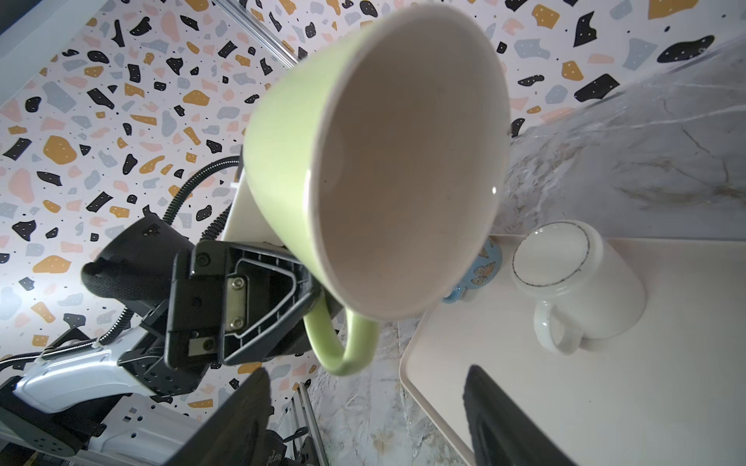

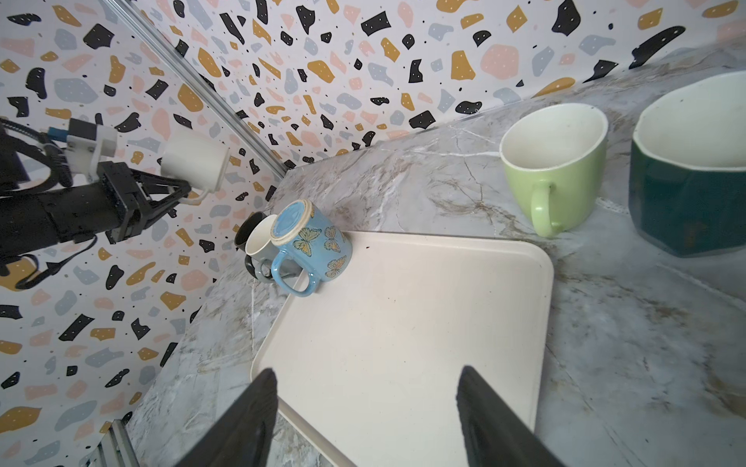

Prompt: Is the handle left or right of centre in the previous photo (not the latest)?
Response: right

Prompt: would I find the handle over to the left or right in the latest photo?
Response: right

